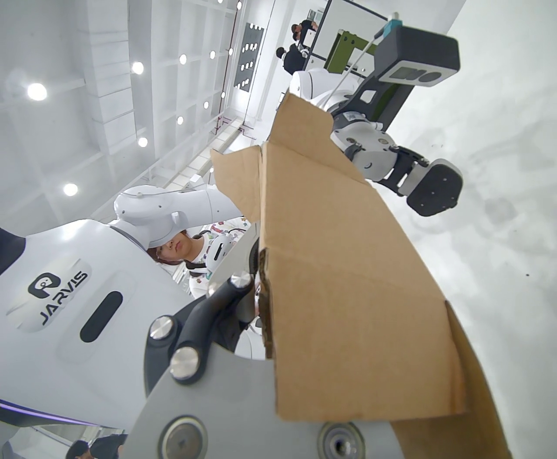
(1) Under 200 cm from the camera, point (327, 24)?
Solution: Yes
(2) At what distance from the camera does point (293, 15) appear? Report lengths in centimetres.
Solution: 507 cm
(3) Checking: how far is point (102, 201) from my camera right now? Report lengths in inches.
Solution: 169 in
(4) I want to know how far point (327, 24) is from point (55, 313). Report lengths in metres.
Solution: 1.66 m
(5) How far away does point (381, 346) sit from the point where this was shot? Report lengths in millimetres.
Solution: 61 mm
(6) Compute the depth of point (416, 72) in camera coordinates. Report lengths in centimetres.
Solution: 17 cm
